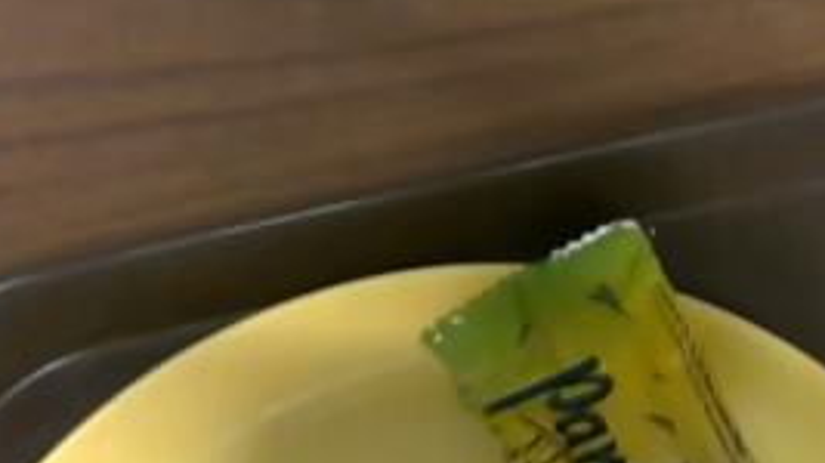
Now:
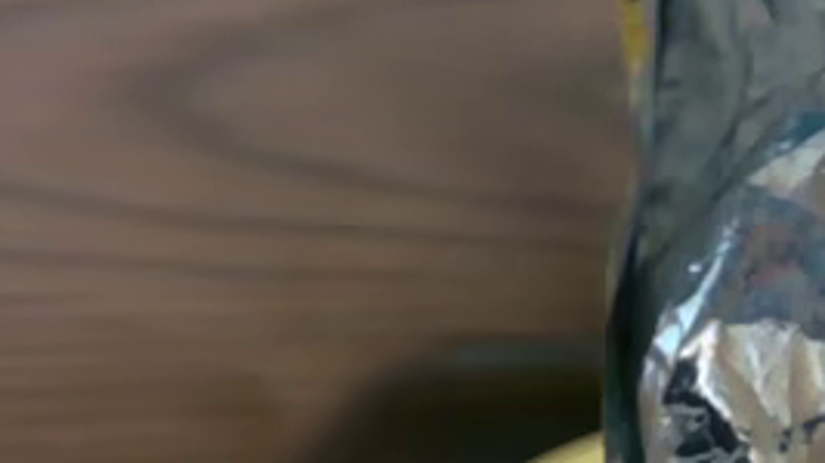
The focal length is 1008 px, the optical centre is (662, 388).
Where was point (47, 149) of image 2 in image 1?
out of view
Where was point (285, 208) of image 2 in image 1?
out of view
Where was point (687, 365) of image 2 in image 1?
moved
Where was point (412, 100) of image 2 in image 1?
out of view
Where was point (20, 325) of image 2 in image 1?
out of view
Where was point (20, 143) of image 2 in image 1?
out of view
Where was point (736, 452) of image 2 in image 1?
moved
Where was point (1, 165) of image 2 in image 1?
out of view
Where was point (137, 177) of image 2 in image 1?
out of view
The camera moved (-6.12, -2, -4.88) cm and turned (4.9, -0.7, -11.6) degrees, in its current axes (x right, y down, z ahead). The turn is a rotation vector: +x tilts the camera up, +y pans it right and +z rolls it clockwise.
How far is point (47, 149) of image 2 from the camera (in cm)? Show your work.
Match in image 1: out of view, so can't triangulate
Estimated depth ≈ 25.3 cm
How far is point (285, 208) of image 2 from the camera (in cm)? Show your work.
Match in image 1: out of view, so can't triangulate
Estimated depth ≈ 25.6 cm
